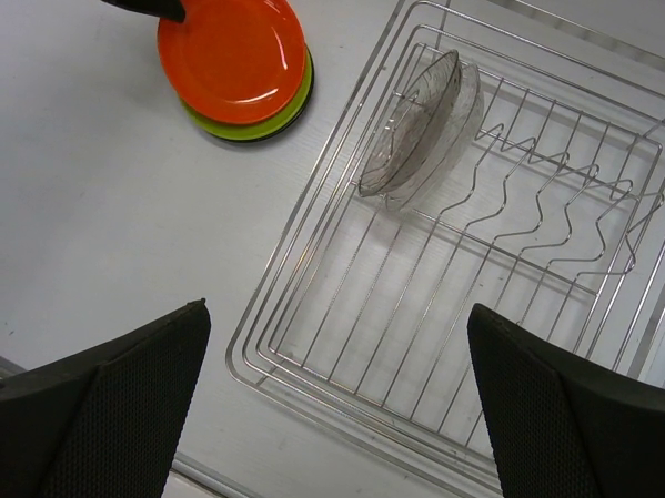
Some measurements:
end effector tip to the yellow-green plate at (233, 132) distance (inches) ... 15
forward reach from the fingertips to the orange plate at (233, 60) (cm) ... 38
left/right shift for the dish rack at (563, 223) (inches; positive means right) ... 9
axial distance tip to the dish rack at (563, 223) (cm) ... 25
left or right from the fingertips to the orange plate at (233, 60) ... left
